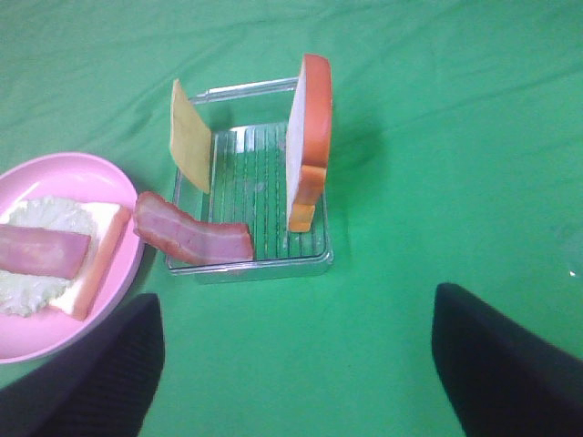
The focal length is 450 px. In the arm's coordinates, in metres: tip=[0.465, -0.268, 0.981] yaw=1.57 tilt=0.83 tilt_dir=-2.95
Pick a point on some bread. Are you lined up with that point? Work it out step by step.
Bread: at (308, 134)
Where the gripper would land if lowered vertically: (348, 384)
Gap right in the image ~ -0.012 m
Gap up in the image ~ 0.153 m
Image right, in the arm's axes = (cos(yaw), sin(yaw)) = (cos(1.57), sin(1.57)) = (0.001, 1.000)
Image up, in the arm's axes = (-sin(yaw), cos(yaw)) = (-1.000, 0.001)
Move = gap right * image right + gap up * image up = -0.012 * (0.001, 1.000) + 0.153 * (-1.000, 0.001) = (-0.153, -0.012) m
New position = tip + move = (0.465, -0.268) + (-0.153, -0.012) = (0.312, -0.280) m
Distance to move = sqrt((-0.153)**2 + (-0.012)**2) = 0.153 m
Lined up (within 0.02 m)? 0.153 >= 0.02, so no
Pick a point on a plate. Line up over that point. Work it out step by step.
Plate: at (79, 177)
Where the gripper would land if lowered vertically: (348, 384)
Gap right in the image ~ -0.266 m
Gap up in the image ~ 0.204 m
Image right, in the arm's axes = (cos(yaw), sin(yaw)) = (cos(1.57), sin(1.57)) = (0.001, 1.000)
Image up, in the arm's axes = (-sin(yaw), cos(yaw)) = (-1.000, 0.001)
Move = gap right * image right + gap up * image up = -0.266 * (0.001, 1.000) + 0.204 * (-1.000, 0.001) = (-0.204, -0.266) m
New position = tip + move = (0.465, -0.268) + (-0.204, -0.266) = (0.261, -0.534) m
Distance to move = sqrt((-0.204)**2 + (-0.266)**2) = 0.335 m
Lined up already (within 0.02 m)? 0.335 >= 0.02, so no
